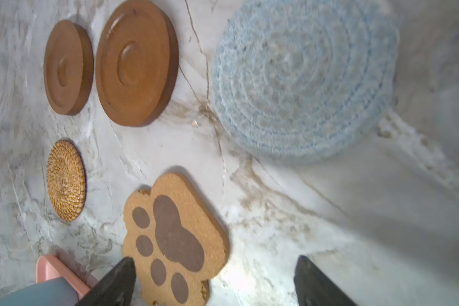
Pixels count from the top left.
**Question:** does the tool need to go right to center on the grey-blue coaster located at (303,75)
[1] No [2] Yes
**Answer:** [2] Yes

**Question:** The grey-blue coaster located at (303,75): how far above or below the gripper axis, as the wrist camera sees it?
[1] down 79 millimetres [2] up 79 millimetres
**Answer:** [2] up 79 millimetres

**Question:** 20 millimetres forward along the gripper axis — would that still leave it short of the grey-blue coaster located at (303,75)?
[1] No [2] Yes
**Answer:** [2] Yes

